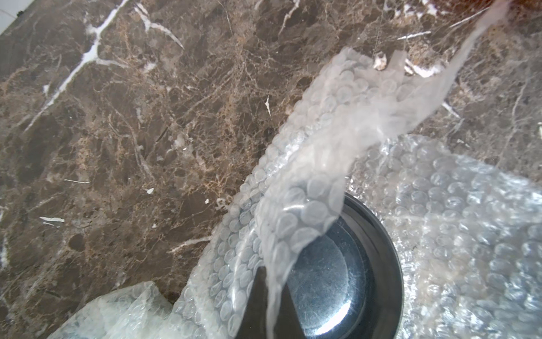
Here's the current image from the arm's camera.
Of the two, the spot at pixel [367, 315] and the spot at pixel [244, 13], the farther is the spot at pixel [244, 13].
The distance of the spot at pixel [207, 141] from the dark grey dinner plate located at [337, 273] is about 16.1cm.
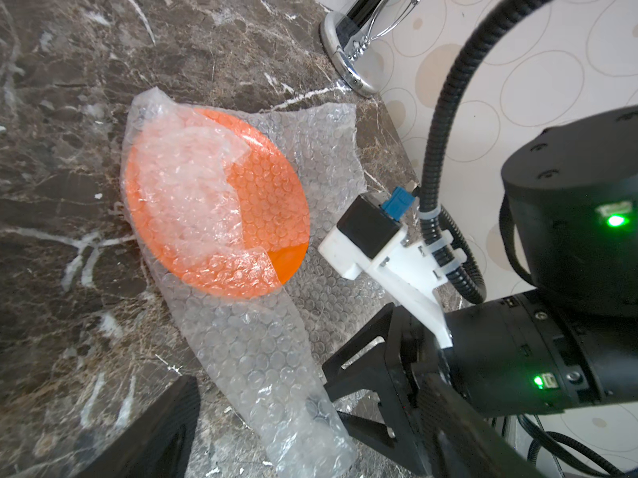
Of the two, the glossy orange dinner plate located at [287, 260] and the spot at pixel [120, 447], the farther is the glossy orange dinner plate located at [287, 260].
The distance of the spot at pixel [168, 432] from the glossy orange dinner plate located at [287, 260] is about 16.4cm.
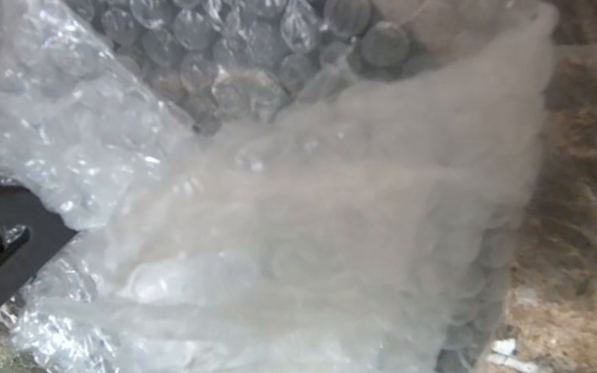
The distance of the spot at pixel [559, 271] from the dark grey plate located at [214, 38] is about 11.5cm.
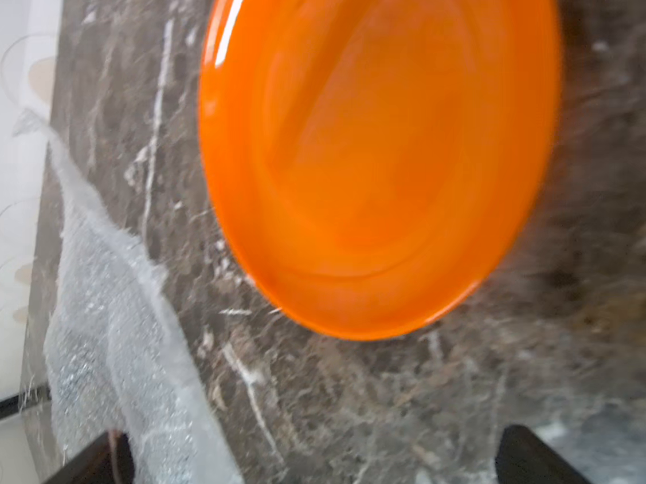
The distance of the spot at pixel [631, 280] from the plate located at [378, 127] is about 8.3cm.
